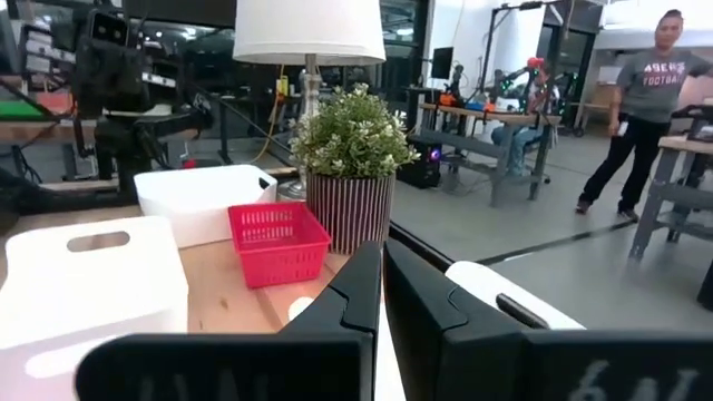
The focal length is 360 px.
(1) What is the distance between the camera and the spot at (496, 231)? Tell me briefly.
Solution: I'd estimate 281cm.
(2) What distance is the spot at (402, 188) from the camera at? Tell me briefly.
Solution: I'd say 368cm.
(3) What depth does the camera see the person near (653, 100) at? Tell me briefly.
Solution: 263cm or so.
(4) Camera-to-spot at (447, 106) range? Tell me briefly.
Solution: 364cm.
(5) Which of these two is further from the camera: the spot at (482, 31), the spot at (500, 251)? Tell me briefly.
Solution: It's the spot at (482, 31).
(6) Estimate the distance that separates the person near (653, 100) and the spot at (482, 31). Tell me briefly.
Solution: Roughly 224cm in a straight line.
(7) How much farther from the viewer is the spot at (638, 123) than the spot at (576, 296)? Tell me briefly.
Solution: It's 74cm farther away.
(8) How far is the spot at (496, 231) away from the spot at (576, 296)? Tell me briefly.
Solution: Best guess: 88cm.
